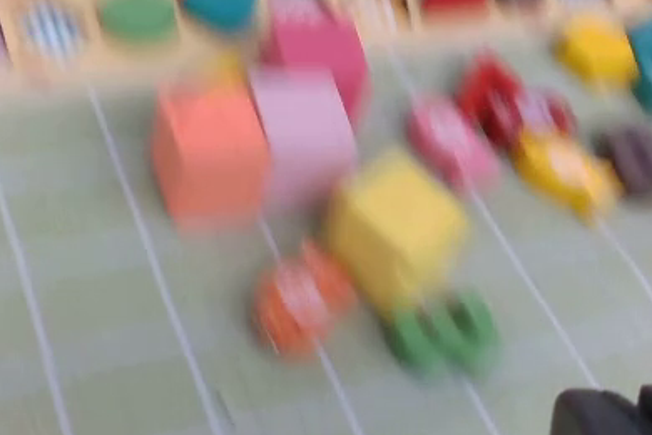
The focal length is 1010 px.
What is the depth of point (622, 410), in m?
0.11
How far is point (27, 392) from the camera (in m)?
0.33
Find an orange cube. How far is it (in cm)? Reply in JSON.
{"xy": [209, 144], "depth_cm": 36.1}
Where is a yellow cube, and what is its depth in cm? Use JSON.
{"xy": [395, 225], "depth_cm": 35.9}
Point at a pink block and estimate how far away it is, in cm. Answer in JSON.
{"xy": [298, 102], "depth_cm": 38.2}
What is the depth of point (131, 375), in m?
0.34
